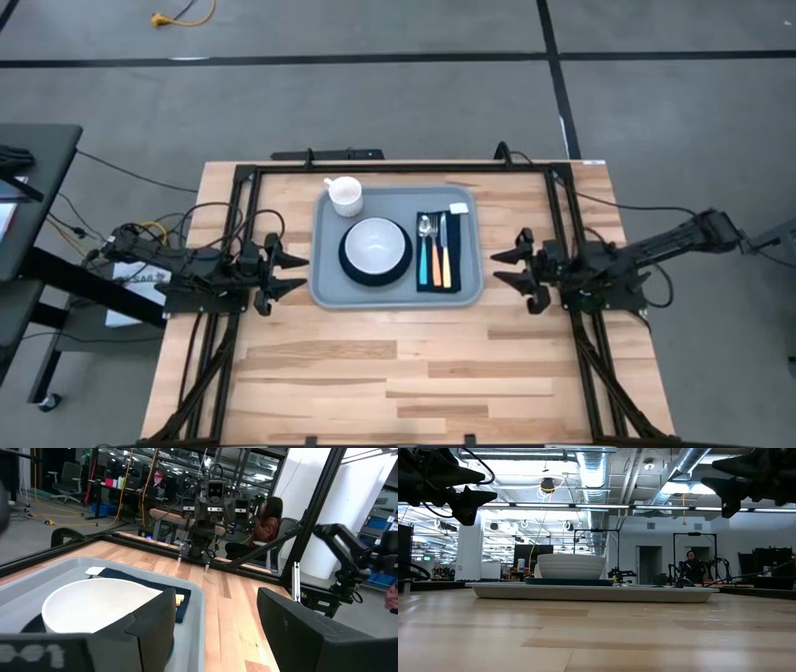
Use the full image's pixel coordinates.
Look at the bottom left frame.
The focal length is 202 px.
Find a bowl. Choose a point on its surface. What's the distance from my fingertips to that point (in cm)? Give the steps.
Where the fingertips would meet: at (219, 597), depth ≈ 11.0 cm
Bowl: at (100, 606), depth ≈ 31.6 cm
Ahead = object depth - fingertip depth = 31.6 - 11.0 = 20.6 cm
Right of the fingertips ≈ -16.8 cm
Down from the fingertips ≈ 5.1 cm
Total distance = √(ahead² + right² + down²) = √(20.6² + (-16.8)² + 5.1²) = 27.1 cm
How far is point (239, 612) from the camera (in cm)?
51.3
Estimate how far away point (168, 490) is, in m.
3.583
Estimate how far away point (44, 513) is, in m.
3.423
